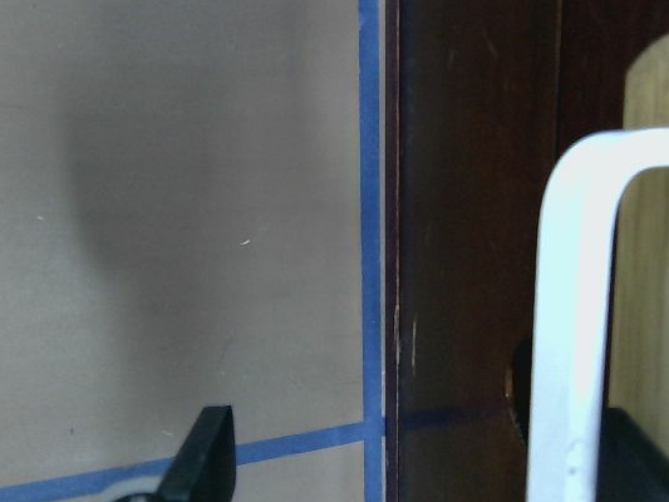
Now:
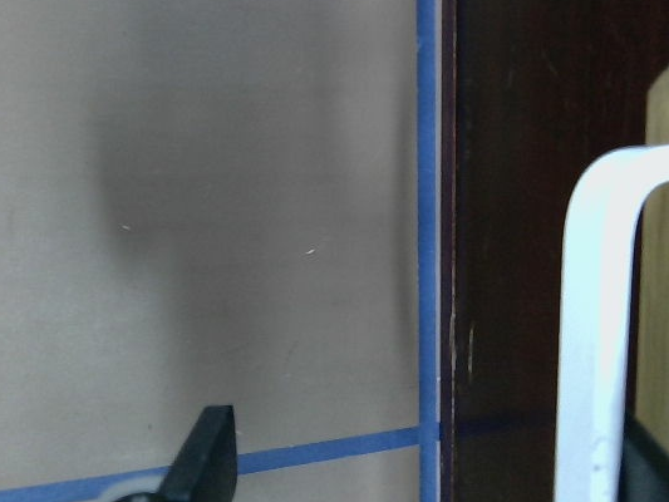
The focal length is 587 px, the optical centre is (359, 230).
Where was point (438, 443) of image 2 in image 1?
[383, 439]
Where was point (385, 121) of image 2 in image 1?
[326, 103]
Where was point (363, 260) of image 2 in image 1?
[303, 250]
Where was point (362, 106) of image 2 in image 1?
[300, 86]
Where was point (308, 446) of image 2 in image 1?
[245, 445]
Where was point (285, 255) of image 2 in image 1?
[218, 246]
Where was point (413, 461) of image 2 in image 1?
[357, 458]
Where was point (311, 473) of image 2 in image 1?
[250, 474]
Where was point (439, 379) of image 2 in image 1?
[384, 373]
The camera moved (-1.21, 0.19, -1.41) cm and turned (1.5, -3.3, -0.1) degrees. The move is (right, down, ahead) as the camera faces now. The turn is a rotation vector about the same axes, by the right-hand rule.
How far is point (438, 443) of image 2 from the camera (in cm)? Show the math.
Same point in image 1: (383, 439)
Lens distortion: small
With the camera's turn undone = (383, 439) rotated by (-1.5, 3.3, 0.1) degrees = (417, 457)
Shift in x = 417 - 438 = -21 px
Pixels from centre = 417 - 359 = 58 px
Depth = (focal length * move right - pixels from centre * move ahead) / shift = (587 * (-1.21) - 58 * (-1.41)) / (-21) = (-710.27 - (-81.78)) / (-21) = -628.49 / (-21) = 29.9 cm
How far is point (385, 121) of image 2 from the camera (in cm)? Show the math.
Same point in image 1: (326, 103)
Lens distortion: small
With the camera's turn undone = (326, 103) rotated by (-1.5, 3.3, 0.1) degrees = (360, 119)
Shift in x = 360 - 385 = -25 px
Pixels from centre = 360 - 359 = 1 px
Depth = (focal length * move right - pixels from centre * move ahead) / shift = (587 * (-1.21) - 1 * (-1.41)) / (-25) = (-710.27 - (-1.41)) / (-25) = -708.86 / (-25) = 28.4 cm
